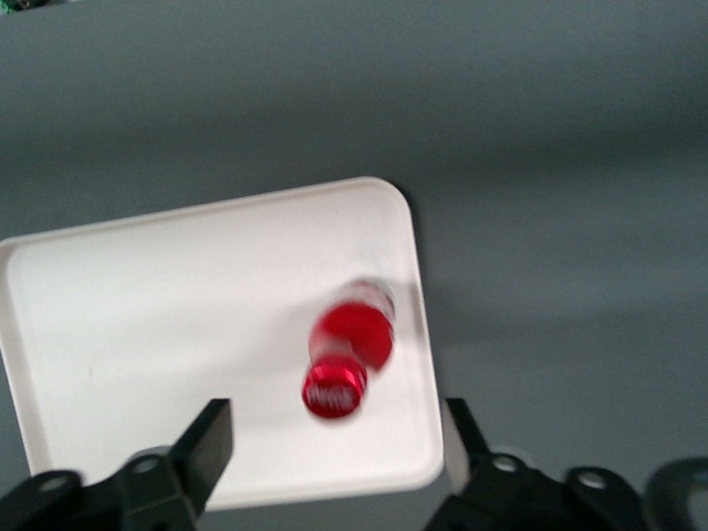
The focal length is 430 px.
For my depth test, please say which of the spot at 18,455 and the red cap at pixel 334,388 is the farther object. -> the spot at 18,455
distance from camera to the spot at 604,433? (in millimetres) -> 364 millimetres
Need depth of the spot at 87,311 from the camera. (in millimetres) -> 373 millimetres
